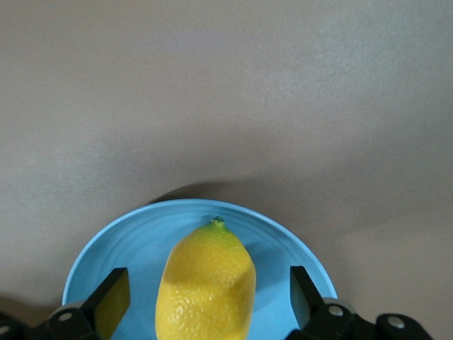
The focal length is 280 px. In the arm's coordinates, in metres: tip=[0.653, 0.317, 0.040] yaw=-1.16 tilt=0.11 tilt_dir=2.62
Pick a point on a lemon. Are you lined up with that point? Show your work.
Lemon: at (207, 288)
Going straight down, the gripper lands at: (210, 270)
Error right in the image ~ 0.001 m
Error up in the image ~ -0.001 m
Image right, in the arm's axes = (cos(yaw), sin(yaw)) = (cos(-1.16), sin(-1.16)) = (0.399, -0.917)
Image up, in the arm's axes = (-sin(yaw), cos(yaw)) = (0.917, 0.399)
Move = error right * image right + error up * image up = 0.001 * (0.399, -0.917) + (-0.001) * (0.917, 0.399) = (-0.001, -0.001) m
Goal = tip + move = (0.653, 0.317) + (-0.001, -0.001) = (0.652, 0.316) m
Distance to move = sqrt((-0.001)**2 + (-0.001)**2) = 0.001 m
Lined up (within 0.02 m)? 0.001 < 0.02, so yes
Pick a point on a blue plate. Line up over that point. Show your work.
Blue plate: at (137, 242)
Going straight down, the gripper lands at: (210, 270)
Error right in the image ~ -0.060 m
Error up in the image ~ -0.001 m
Image right, in the arm's axes = (cos(yaw), sin(yaw)) = (cos(-1.16), sin(-1.16)) = (0.399, -0.917)
Image up, in the arm's axes = (-sin(yaw), cos(yaw)) = (0.917, 0.399)
Move = error right * image right + error up * image up = -0.060 * (0.399, -0.917) + (-0.001) * (0.917, 0.399) = (-0.025, 0.055) m
Goal = tip + move = (0.653, 0.317) + (-0.025, 0.055) = (0.628, 0.372) m
Distance to move = sqrt((-0.025)**2 + 0.055**2) = 0.060 m
Already lined up (within 0.02 m)? 0.060 >= 0.02, so no
